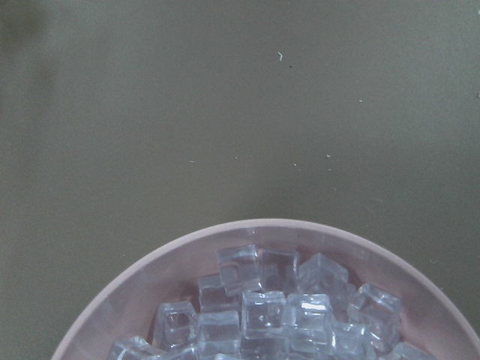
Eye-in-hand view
[request] Is the width of the ice at 262,309 above 4cm?
A. Yes
B. No
[reply] B. No
[request] Let me know the depth of the ice at 262,309.
A. 18.8cm
B. 39.6cm
[reply] A. 18.8cm
